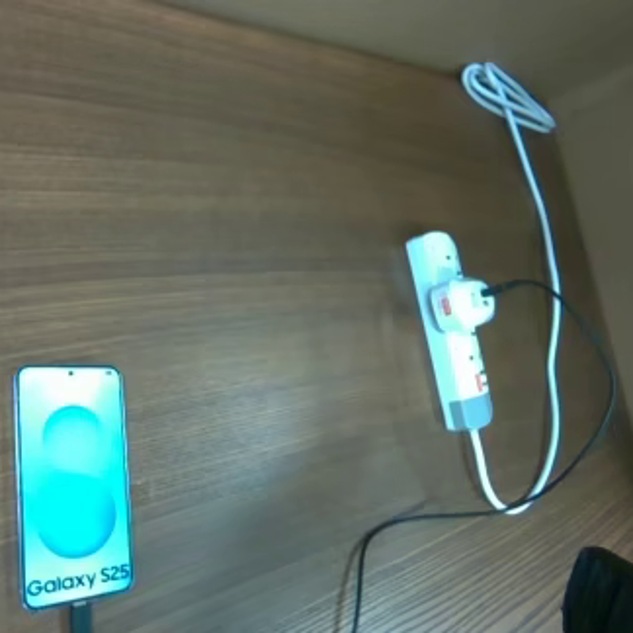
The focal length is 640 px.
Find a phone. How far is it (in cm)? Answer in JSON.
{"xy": [75, 516], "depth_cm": 39.1}
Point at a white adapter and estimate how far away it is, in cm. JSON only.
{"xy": [456, 309], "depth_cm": 60.5}
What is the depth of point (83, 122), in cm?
45.3
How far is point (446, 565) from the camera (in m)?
0.600
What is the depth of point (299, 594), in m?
0.491
